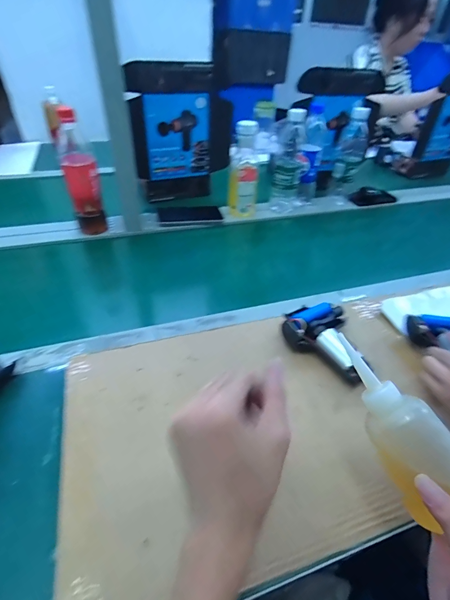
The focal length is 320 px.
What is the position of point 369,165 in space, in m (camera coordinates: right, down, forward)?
(0.538, -0.503, 1.196)

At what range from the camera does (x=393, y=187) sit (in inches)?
48.77

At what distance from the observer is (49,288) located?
737 millimetres

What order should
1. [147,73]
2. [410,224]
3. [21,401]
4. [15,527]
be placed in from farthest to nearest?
[410,224] → [147,73] → [21,401] → [15,527]

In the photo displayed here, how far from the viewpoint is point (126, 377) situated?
418 mm

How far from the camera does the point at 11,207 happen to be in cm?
105.1

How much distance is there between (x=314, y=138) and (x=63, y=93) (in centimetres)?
81.0

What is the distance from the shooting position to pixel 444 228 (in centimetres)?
90.5

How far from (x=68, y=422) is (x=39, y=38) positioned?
109.8 cm

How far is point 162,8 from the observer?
110.0cm

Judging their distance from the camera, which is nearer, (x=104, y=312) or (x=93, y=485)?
(x=93, y=485)

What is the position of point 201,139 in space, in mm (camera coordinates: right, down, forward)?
(-58, -395, 793)

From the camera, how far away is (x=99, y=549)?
28.5 centimetres

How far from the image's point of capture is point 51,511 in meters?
0.315

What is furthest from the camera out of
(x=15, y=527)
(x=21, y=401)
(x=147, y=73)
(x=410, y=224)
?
(x=410, y=224)

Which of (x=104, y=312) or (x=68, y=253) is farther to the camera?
(x=104, y=312)

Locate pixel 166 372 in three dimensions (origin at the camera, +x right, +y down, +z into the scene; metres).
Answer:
(-0.076, 0.096, 0.421)

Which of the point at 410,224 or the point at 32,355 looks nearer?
the point at 32,355

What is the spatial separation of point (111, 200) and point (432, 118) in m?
0.988

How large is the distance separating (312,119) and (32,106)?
0.932 metres

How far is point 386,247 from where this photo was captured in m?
0.964

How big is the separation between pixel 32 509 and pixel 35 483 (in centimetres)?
2.4

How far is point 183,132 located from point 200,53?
2.197 feet
